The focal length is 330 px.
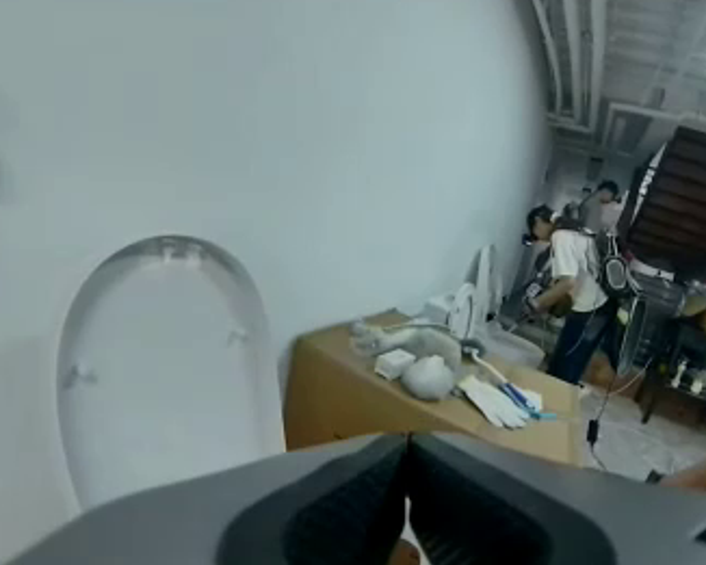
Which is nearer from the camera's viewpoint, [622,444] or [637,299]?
[637,299]

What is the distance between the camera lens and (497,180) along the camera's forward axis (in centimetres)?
201.0

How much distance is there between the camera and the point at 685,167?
239.8 centimetres

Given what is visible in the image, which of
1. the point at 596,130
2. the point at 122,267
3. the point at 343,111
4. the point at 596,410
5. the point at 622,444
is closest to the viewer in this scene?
the point at 122,267

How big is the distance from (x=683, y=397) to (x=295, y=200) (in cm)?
328.6

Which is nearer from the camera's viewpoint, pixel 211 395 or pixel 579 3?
pixel 211 395

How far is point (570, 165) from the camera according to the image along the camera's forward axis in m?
3.814

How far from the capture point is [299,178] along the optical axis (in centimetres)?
78.2

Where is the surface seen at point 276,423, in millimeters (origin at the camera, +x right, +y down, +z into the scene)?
(-156, 277, 621)

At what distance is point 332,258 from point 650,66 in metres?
3.018

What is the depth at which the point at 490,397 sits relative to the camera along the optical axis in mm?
799

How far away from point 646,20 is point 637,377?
114.75 inches

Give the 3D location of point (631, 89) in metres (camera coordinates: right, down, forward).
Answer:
(2.379, -1.717, 1.989)

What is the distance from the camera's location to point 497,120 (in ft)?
5.549

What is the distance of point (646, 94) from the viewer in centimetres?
190.8

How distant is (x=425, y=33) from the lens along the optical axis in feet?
3.079

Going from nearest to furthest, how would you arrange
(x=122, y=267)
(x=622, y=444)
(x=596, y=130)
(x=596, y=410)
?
(x=122, y=267)
(x=622, y=444)
(x=596, y=410)
(x=596, y=130)

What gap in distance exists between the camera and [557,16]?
1.485 metres

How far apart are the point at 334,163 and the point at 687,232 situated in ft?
14.748

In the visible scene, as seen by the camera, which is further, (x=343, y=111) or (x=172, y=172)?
(x=343, y=111)

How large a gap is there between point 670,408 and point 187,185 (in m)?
3.476

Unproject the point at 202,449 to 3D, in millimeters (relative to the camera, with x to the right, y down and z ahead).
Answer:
(-261, 282, 511)

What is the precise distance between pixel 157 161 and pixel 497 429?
0.883 m
